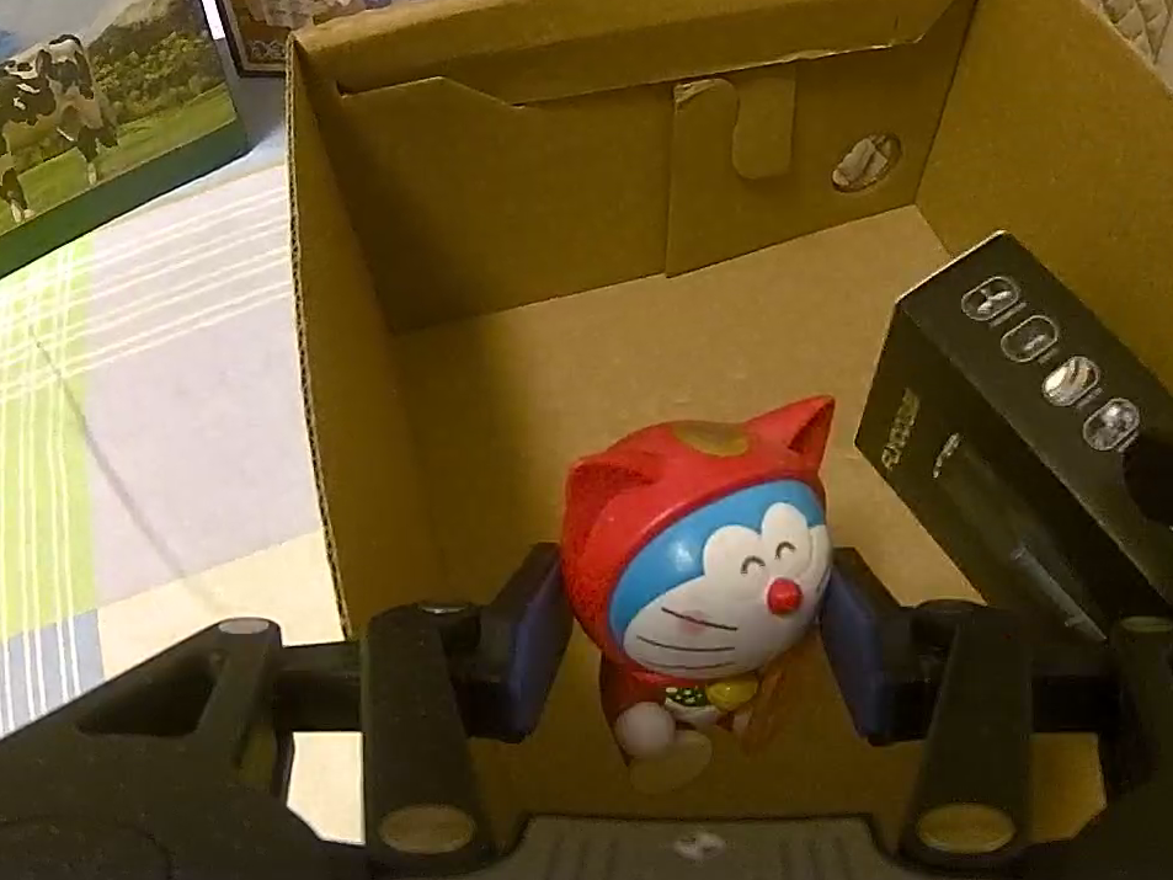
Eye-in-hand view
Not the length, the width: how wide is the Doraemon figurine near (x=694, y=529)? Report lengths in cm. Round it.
4 cm.
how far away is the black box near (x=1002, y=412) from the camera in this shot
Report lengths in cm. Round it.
21 cm.
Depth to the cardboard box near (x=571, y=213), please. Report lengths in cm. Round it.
29 cm.
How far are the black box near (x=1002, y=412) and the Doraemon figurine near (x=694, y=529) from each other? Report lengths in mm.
113 mm.
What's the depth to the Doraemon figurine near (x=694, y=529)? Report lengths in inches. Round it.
5 in.
